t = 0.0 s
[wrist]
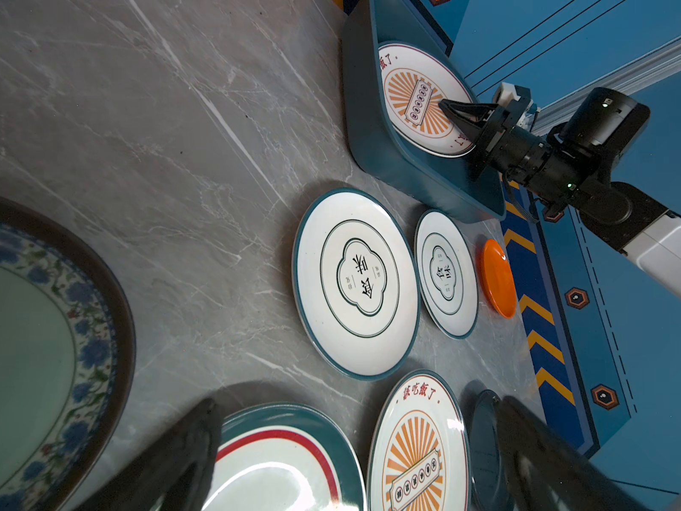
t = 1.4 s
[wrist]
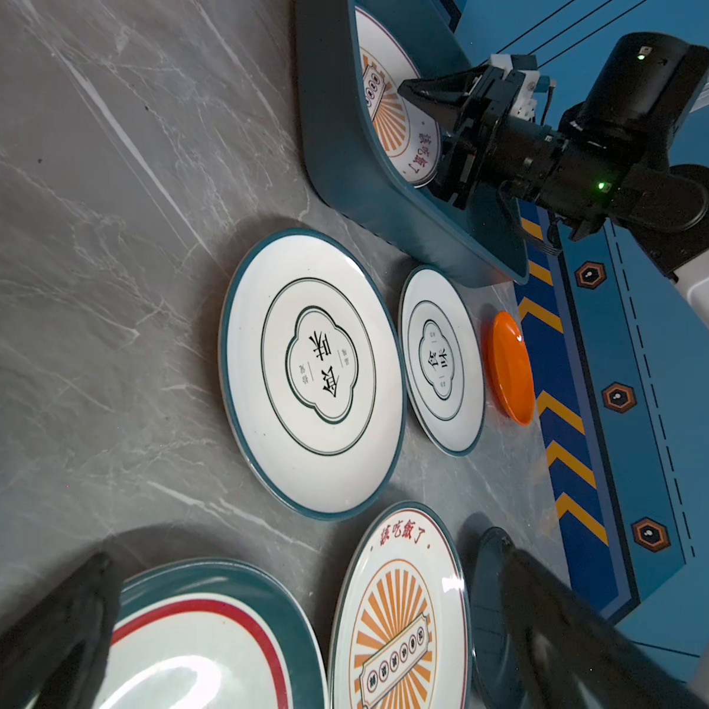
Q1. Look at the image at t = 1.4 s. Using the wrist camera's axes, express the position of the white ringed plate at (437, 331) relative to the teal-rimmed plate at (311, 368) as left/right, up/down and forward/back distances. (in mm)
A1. 139 millimeters right, 30 millimeters up, 157 millimeters forward

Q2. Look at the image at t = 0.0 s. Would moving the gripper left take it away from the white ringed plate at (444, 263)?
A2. yes

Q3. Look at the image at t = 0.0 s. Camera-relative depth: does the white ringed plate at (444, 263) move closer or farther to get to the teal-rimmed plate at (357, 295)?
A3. closer

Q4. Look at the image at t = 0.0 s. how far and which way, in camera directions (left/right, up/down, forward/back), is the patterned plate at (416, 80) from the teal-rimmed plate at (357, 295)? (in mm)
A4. 83 millimeters right, 266 millimeters up, 102 millimeters forward

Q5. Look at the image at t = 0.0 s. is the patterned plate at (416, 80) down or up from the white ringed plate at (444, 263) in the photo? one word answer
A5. up

